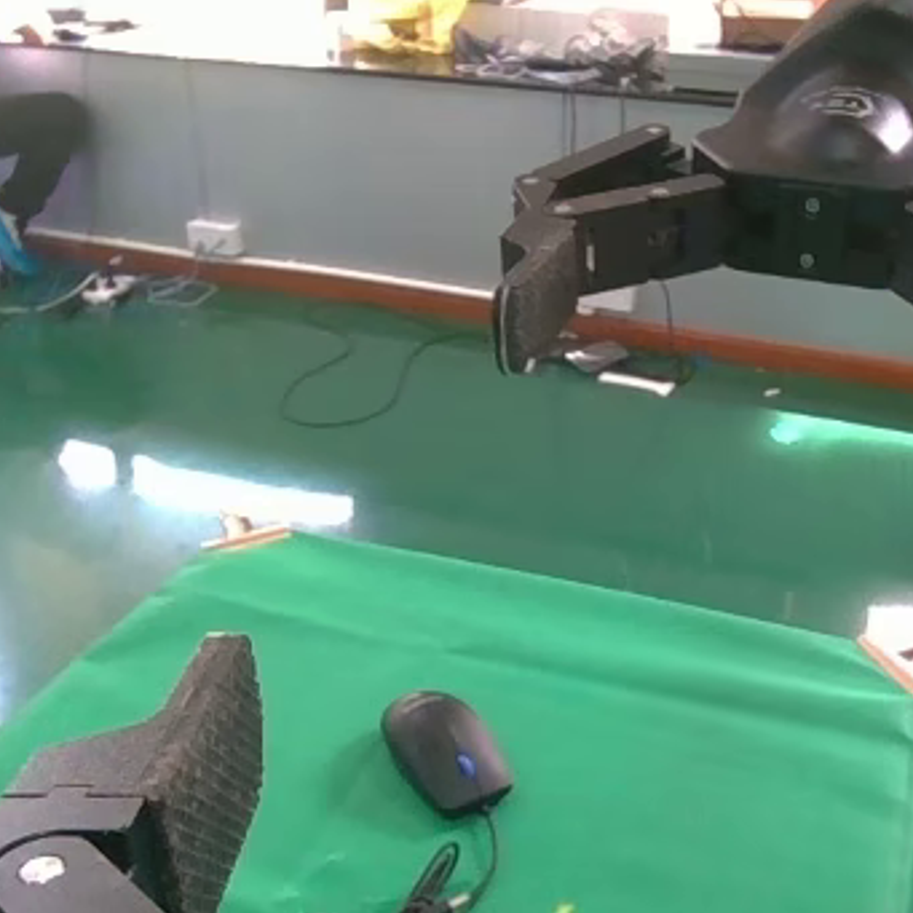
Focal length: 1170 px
- What does the mouse at (448,753) measure across, in centimeters? Roughly is fine.
- 6 cm
- The mouse at (448,753) is how far from the camera, in centimeters? Roughly is fine.
- 72 cm
